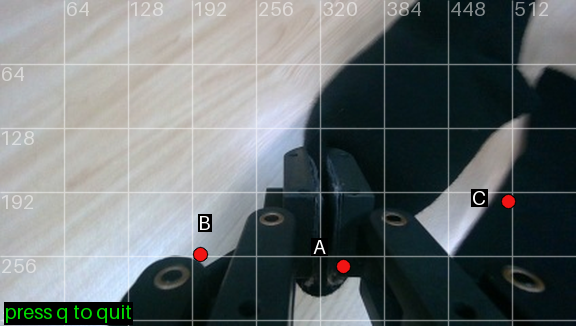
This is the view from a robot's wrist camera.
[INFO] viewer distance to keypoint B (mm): 172
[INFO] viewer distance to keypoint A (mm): 85
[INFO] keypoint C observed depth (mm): 192
